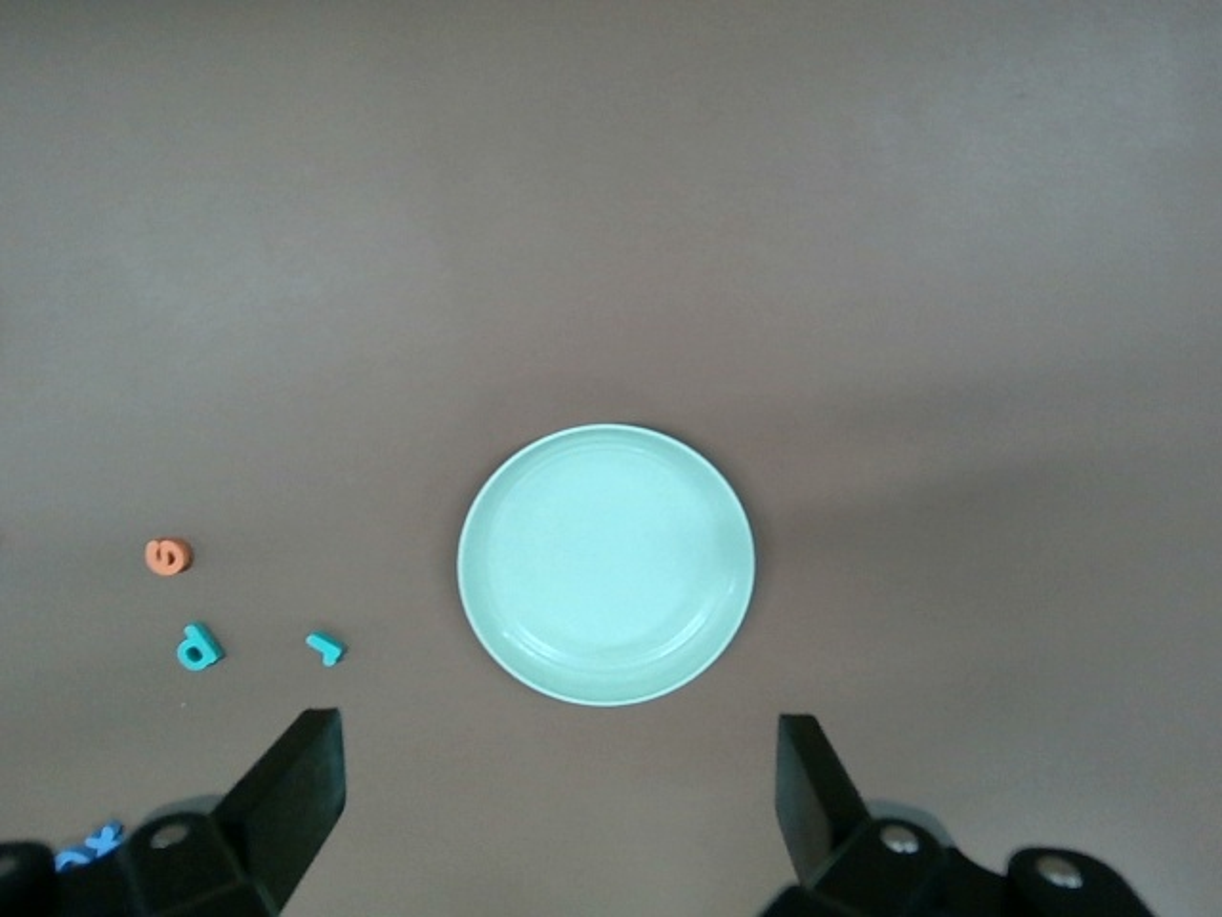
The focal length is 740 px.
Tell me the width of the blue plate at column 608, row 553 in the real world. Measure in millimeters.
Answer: 198 millimeters
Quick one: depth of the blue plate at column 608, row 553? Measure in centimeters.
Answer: 51.5 centimeters
